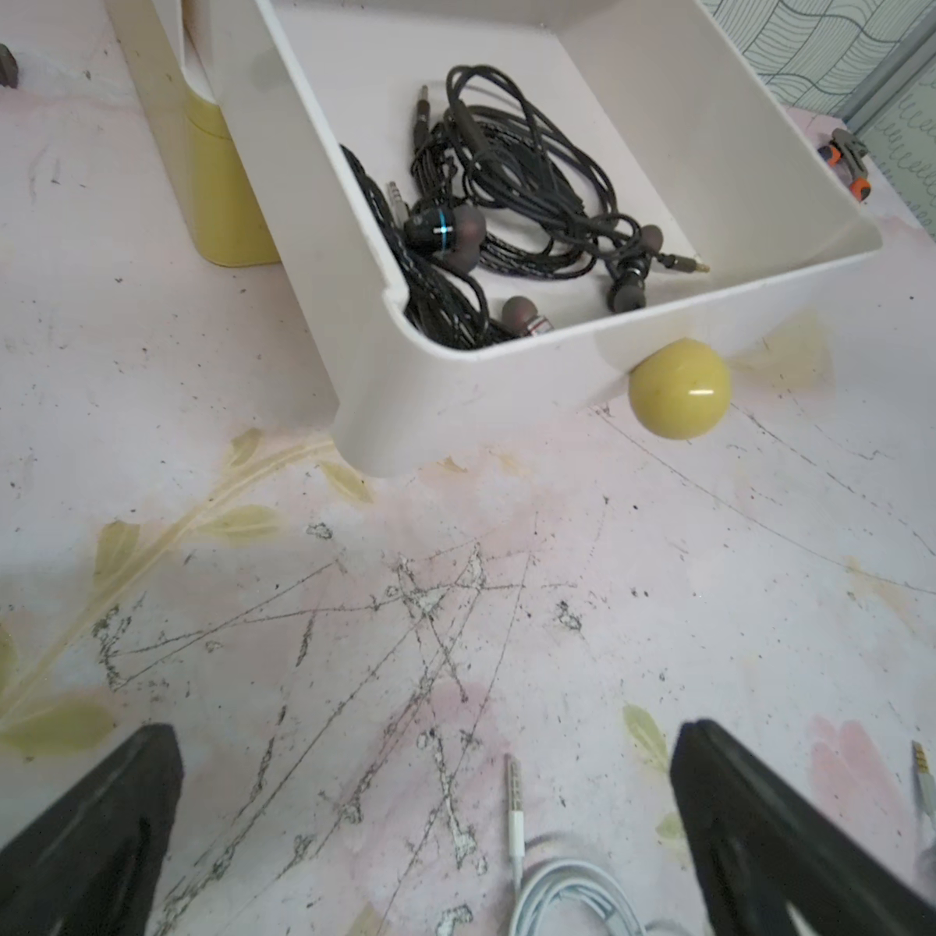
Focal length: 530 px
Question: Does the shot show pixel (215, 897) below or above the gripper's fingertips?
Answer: below

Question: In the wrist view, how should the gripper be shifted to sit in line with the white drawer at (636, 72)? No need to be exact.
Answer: right by 10 cm, up by 13 cm

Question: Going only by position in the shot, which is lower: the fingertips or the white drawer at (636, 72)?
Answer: the fingertips

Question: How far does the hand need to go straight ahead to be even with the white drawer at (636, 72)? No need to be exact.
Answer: 23 cm

